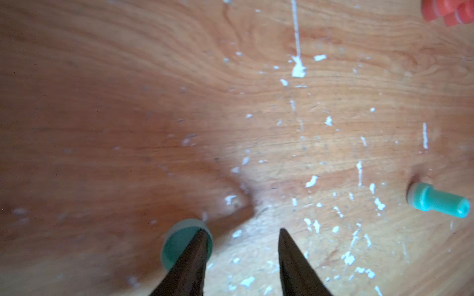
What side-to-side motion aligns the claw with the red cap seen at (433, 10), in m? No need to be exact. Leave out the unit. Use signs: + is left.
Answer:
-0.18
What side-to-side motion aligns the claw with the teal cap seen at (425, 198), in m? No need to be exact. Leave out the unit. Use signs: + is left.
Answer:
-0.18
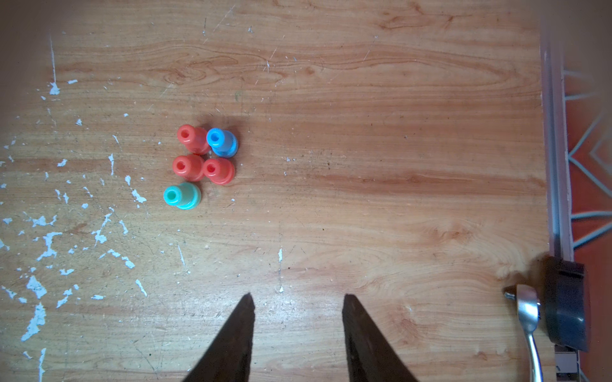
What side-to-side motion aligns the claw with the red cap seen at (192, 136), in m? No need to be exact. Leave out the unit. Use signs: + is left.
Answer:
+0.10
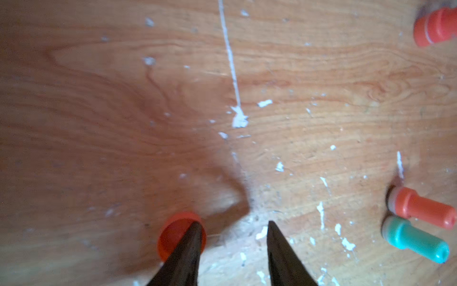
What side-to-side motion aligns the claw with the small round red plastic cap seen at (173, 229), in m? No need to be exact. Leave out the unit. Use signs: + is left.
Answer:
+0.03
